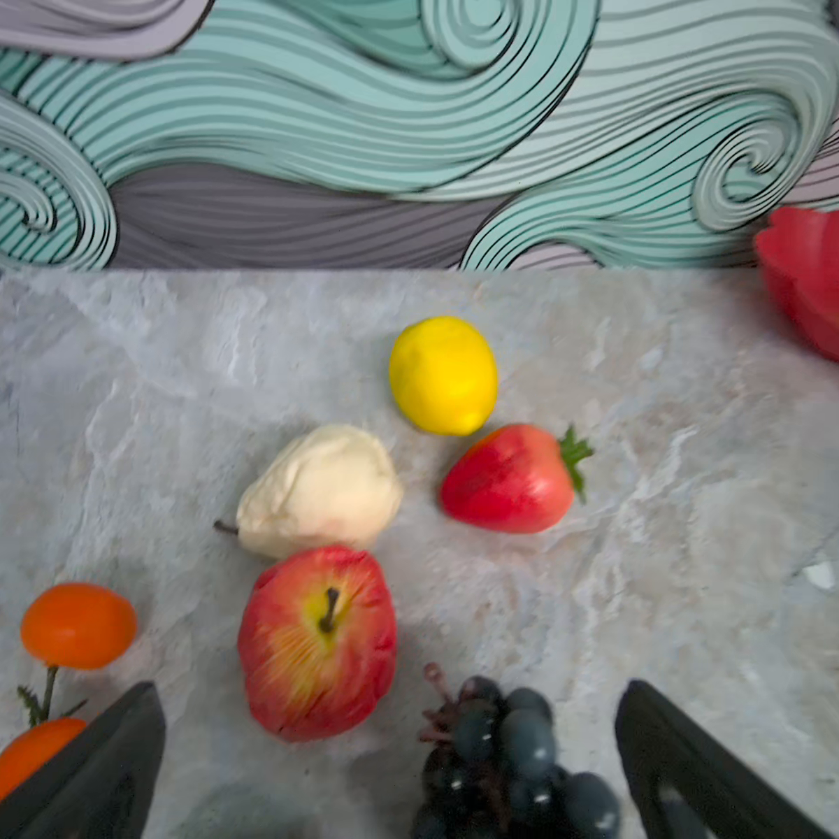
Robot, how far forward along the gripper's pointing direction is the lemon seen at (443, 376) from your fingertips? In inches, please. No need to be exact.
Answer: Only counting the approach direction, the lemon seen at (443, 376) is forward of the fingertip plane by 8 in.
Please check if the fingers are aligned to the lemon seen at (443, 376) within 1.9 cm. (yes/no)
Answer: No
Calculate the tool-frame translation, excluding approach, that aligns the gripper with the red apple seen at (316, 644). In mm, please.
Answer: In the gripper's frame, pointing the fingers straight at the red apple seen at (316, 644) calls for a shift of 27 mm to the left and 55 mm down.
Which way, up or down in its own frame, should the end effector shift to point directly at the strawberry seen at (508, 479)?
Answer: For pointing at the strawberry seen at (508, 479), the required vertical shift in the end effector's frame is down.
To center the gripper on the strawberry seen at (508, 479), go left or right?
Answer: Measured against the claw, the strawberry seen at (508, 479) lies right.
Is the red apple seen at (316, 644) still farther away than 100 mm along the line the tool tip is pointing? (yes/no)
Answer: No
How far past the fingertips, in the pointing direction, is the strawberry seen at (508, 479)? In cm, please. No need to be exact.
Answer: The approach depth from the fingertips to the strawberry seen at (508, 479) is about 15 cm.
